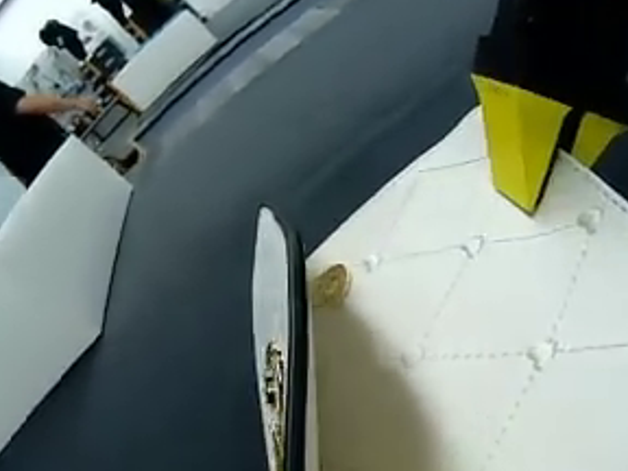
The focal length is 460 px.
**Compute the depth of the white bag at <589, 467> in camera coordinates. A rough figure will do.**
Roughly 8cm.

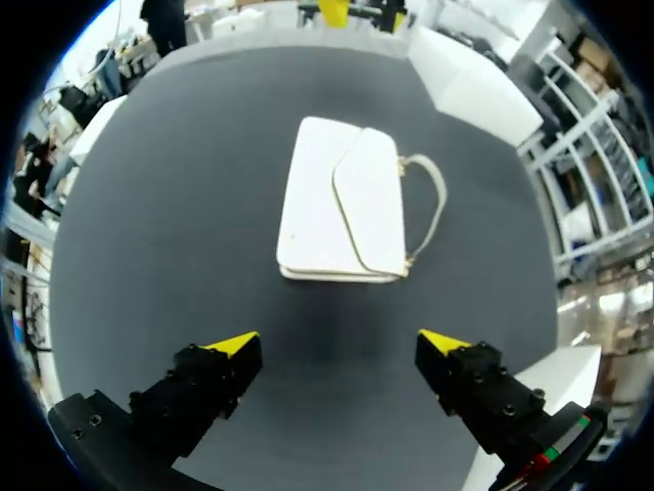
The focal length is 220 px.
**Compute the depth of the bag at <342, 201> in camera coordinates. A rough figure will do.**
Roughly 22cm.

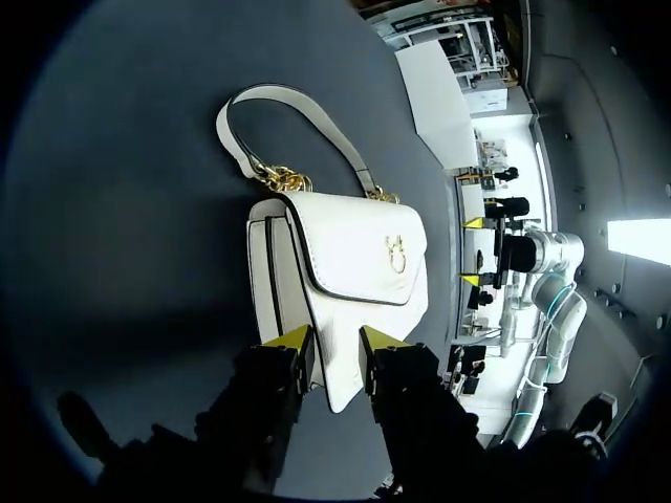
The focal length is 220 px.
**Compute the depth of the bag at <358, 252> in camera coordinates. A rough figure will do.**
Roughly 14cm.

